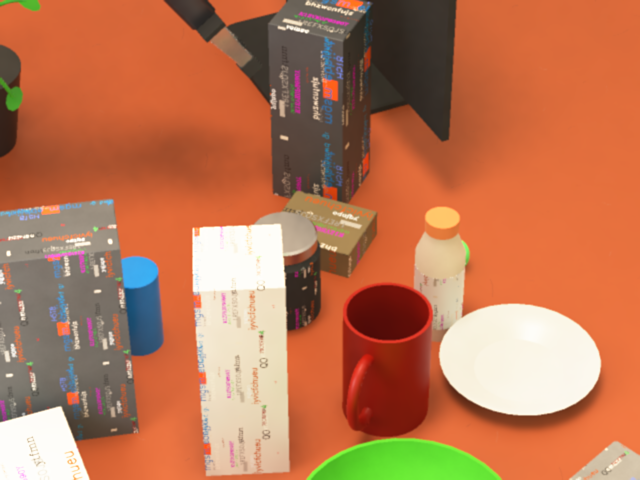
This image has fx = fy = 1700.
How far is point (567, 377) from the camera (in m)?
1.500
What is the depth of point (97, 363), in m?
1.398
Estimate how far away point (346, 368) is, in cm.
143.2
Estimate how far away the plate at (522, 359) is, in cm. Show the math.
Actual span ~ 14.1 cm
Edge pixels: (440, 359), (599, 359)
Span in pixels = 599 - 440 = 159 px
Distance = focal length * actual span / span in pixels = 1700 * 14.1 / 159 = 150.8 cm
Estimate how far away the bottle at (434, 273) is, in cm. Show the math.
Actual span ~ 4.4 cm
Edge pixels: (414, 273), (464, 275)
Span in pixels = sqrt((464 - 414)**2 + (275 - 273)**2) = 50 px
Distance = focal length * actual span / span in pixels = 1700 * 4.4 / 50 = 149.6 cm
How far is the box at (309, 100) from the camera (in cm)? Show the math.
Actual span ~ 10.3 cm
Edge pixels: (270, 100), (370, 102)
Span in pixels = sqrt((370 - 270)**2 + (102 - 100)**2) = 100 px
Distance = focal length * actual span / span in pixels = 1700 * 10.3 / 100 = 175.1 cm
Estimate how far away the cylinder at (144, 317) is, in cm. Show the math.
Actual span ~ 9.0 cm
Edge pixels: (138, 257), (148, 353)
Span in pixels = sqrt((148 - 138)**2 + (353 - 257)**2) = 97 px
Distance = focal length * actual span / span in pixels = 1700 * 9.0 / 97 = 157.7 cm
